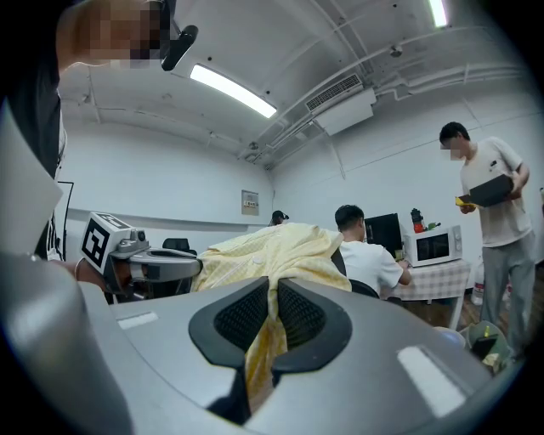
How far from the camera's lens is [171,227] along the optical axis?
1866 millimetres

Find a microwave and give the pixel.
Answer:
(433, 247)

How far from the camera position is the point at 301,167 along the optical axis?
274.1cm

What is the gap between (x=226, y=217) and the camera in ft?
8.309

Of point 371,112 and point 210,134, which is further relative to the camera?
point 210,134

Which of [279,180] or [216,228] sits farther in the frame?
[279,180]

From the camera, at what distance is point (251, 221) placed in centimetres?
289.8

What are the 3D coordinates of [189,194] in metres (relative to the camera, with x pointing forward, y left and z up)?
(2.118, 1.567, 0.355)

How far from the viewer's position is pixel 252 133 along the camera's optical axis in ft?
8.171

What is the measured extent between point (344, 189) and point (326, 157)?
75.7 cm

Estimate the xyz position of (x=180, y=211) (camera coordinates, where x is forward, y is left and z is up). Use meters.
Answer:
(1.973, 1.657, 0.038)

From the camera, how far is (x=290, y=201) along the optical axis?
2.938 meters

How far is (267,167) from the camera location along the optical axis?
3430mm

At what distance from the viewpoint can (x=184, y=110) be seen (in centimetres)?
166.3

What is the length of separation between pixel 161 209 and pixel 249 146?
1956 mm

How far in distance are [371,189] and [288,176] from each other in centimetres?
183.0

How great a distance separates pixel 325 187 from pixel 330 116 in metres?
1.228

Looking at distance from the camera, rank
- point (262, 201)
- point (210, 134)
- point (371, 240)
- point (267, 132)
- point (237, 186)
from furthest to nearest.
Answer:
point (262, 201)
point (237, 186)
point (267, 132)
point (210, 134)
point (371, 240)
